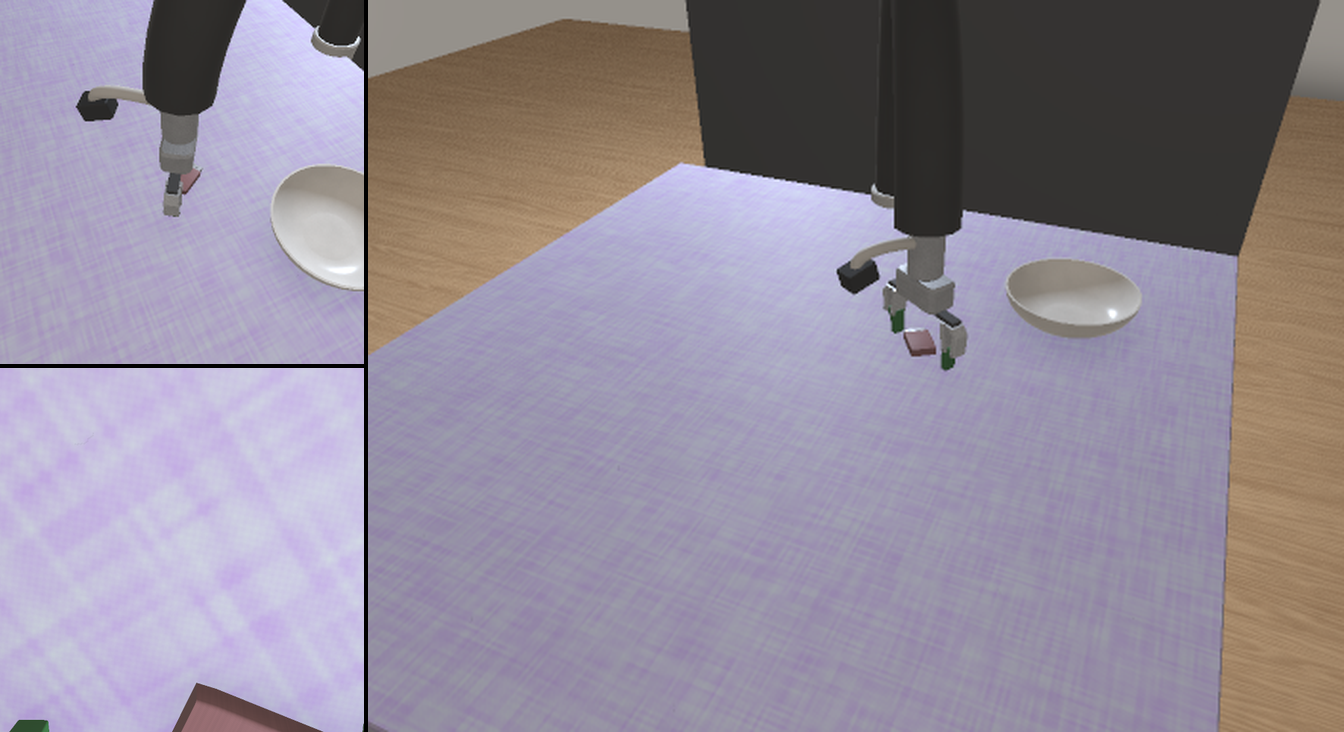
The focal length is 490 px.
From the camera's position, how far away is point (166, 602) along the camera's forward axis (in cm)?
13.5

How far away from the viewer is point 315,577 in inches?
5.17

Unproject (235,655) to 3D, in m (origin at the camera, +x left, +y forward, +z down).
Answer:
(-0.015, 0.138, 0.030)

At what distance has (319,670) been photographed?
5.46 inches

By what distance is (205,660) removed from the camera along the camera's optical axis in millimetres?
139

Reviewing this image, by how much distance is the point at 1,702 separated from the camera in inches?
5.75

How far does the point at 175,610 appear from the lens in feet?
0.445

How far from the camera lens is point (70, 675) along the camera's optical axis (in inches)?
5.61

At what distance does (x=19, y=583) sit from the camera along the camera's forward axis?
135mm

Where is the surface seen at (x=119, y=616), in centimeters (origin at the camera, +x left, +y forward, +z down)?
(1.8, 13.7, 1.9)

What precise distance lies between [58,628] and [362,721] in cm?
9.3

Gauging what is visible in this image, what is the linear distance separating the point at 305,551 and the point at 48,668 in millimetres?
81

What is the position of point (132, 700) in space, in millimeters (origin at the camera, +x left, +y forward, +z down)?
(15, 144, 45)

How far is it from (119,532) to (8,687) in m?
0.059

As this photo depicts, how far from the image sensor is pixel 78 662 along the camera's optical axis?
14.1cm

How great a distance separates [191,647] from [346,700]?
0.048 m
